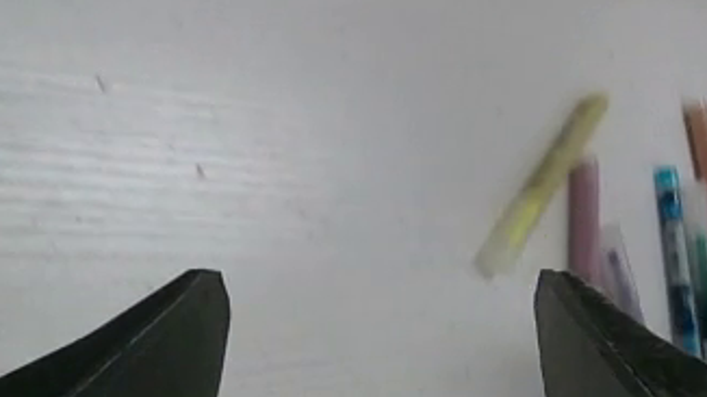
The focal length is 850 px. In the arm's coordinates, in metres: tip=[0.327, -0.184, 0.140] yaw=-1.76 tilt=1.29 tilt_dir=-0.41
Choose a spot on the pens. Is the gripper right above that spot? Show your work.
Pens: pixel (666, 235)
Where the gripper would land: (120, 368)
Gap right in the image ≈ 0.264 m
Gap up in the image ≈ 0.084 m
Image right, in the arm's axes = (cos(yaw), sin(yaw)) = (cos(-1.76), sin(-1.76)) = (-0.188, -0.982)
Image up, in the arm's axes = (-sin(yaw), cos(yaw)) = (0.982, -0.188)
Move = gap right × image right + gap up × image up = 0.264 × (-0.188, -0.982) + 0.084 × (0.982, -0.188) = (0.033, -0.275) m
Goal = tip + move = (0.327, -0.184) + (0.033, -0.275) = (0.360, -0.459) m
Length of the move = √(0.033² + (-0.275)²) = 0.277 m
Lined up (within 0.02 m)? 0.277 ≥ 0.02, so no
